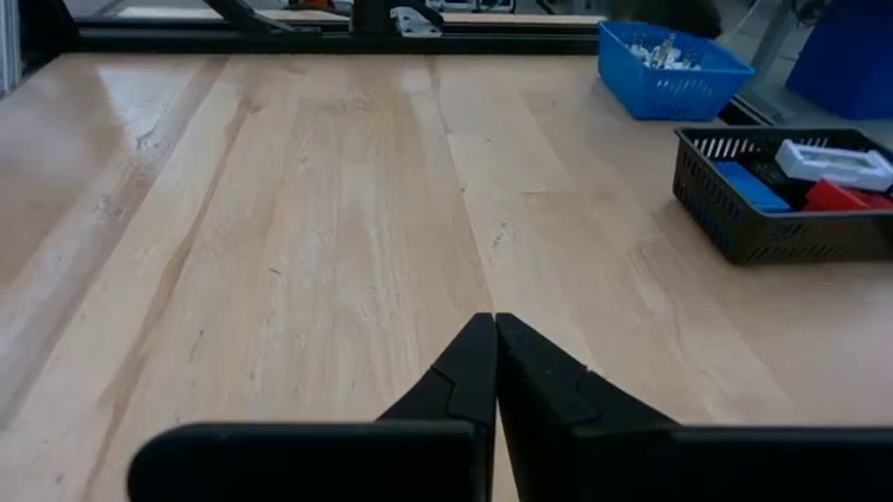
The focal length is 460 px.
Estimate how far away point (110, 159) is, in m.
0.37
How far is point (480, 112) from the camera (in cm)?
46.7
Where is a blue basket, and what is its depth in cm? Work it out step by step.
Position in the image: (671, 95)
Endpoints: (599, 67), (748, 77)
Apparent span = sqrt((748 - 599)^2 + (77 - 67)^2) = 149 px
True span ≈ 15.5 cm
Depth = focal length * true span / apparent span = 460 * 15.5 / 149 = 47.9 cm
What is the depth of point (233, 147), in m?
0.39
